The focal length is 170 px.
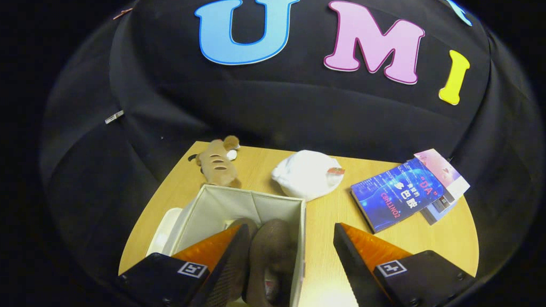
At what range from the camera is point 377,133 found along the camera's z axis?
606 millimetres

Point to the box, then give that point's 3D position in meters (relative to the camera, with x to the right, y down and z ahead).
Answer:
(269, 211), at (-0.009, 0.127, 0.319)

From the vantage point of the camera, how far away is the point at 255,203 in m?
0.315

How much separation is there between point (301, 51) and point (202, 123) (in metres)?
0.531

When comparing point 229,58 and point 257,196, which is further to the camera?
point 229,58

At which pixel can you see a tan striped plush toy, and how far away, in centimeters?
(217, 162), 53.9 centimeters

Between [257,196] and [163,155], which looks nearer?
[257,196]

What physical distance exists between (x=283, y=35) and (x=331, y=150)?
1.754 feet

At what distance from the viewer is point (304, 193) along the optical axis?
405 mm

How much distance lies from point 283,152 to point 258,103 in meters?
0.225

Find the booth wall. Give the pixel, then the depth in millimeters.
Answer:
(291, 104), 584 millimeters

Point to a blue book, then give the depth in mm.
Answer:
[397, 198], 367 mm

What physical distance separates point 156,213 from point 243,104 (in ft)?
1.745

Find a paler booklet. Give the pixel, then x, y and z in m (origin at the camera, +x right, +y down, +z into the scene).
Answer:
(442,171), at (0.573, 0.067, 0.383)

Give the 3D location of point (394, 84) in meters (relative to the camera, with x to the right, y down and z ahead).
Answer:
(0.413, -0.287, 0.458)

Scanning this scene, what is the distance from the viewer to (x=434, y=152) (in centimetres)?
46.9

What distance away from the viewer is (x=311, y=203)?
0.453 meters

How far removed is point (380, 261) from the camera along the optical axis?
6.8 cm

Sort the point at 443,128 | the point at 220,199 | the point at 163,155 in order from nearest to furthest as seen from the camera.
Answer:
the point at 220,199, the point at 443,128, the point at 163,155

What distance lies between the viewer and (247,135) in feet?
2.323

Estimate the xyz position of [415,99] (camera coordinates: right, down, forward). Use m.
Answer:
(0.534, -0.248, 0.477)

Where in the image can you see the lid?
(162, 233)

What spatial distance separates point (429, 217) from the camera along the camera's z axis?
1.086 ft
